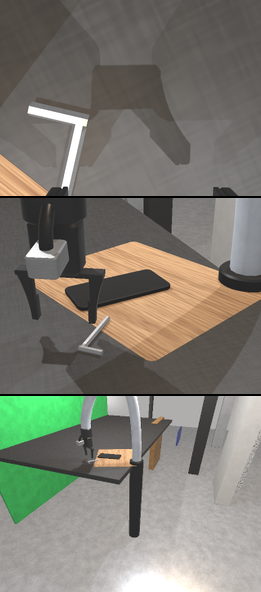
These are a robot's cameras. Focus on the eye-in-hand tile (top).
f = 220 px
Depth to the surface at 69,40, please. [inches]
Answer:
About 4.2in
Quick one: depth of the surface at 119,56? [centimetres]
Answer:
About 11.1cm
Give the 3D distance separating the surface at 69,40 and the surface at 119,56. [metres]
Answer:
About 0.027m
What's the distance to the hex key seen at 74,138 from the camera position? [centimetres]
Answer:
About 10.7cm
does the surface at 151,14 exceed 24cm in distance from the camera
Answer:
No
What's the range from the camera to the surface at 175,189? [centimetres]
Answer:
About 12.1cm
